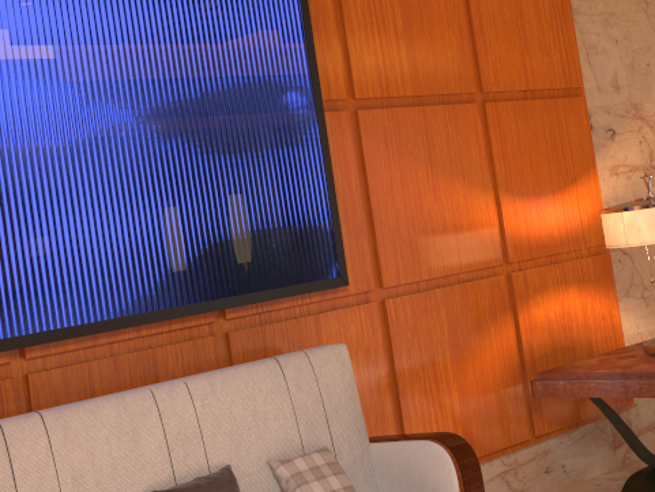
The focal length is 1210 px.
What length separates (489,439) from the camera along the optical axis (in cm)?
537

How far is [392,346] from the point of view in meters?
5.05

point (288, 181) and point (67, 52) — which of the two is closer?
point (67, 52)

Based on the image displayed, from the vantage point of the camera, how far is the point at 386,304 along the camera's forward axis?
5.05m

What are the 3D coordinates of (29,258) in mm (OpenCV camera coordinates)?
(-970, 37, 3997)

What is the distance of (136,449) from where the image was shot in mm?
3923

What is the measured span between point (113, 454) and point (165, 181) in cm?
100

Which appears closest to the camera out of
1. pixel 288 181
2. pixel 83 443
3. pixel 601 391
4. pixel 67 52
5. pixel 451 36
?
pixel 83 443

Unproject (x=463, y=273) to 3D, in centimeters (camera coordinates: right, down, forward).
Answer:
(61, 12, 539)

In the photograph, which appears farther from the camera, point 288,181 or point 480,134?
point 480,134

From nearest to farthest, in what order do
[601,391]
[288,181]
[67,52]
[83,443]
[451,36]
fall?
[83,443], [67,52], [288,181], [601,391], [451,36]

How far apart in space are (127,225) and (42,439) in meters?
0.83

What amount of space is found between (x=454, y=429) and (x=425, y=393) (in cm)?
23

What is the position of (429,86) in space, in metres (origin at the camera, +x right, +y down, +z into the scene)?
(0.45, -0.71, 5.32)

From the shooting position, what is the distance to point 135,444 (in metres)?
3.92

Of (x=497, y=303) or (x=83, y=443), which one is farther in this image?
(x=497, y=303)

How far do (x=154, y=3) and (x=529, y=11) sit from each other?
7.15 feet

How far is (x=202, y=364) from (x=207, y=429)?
404mm

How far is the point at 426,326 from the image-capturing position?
17.0 ft

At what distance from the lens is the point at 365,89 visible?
200 inches

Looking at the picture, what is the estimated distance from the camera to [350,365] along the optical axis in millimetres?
4556

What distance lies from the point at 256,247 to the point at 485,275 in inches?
52.5

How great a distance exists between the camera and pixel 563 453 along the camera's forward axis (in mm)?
5747
